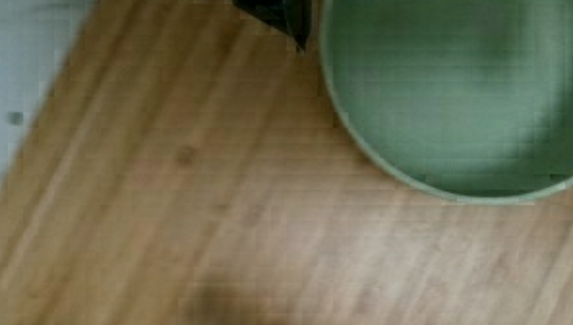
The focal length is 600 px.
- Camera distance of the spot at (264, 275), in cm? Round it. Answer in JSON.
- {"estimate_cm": 25}
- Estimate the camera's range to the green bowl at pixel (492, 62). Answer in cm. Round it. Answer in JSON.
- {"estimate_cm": 24}
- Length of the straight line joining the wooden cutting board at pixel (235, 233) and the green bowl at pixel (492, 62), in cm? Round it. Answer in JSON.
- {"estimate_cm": 13}
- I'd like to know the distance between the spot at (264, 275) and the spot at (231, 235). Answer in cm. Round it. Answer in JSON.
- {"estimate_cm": 2}
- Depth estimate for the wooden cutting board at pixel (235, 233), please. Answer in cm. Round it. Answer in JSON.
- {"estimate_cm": 25}
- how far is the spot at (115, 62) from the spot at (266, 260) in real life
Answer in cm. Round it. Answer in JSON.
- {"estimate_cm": 10}
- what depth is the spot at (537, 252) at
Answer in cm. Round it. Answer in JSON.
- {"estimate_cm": 24}
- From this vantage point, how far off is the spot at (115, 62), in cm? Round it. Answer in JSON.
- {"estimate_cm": 26}
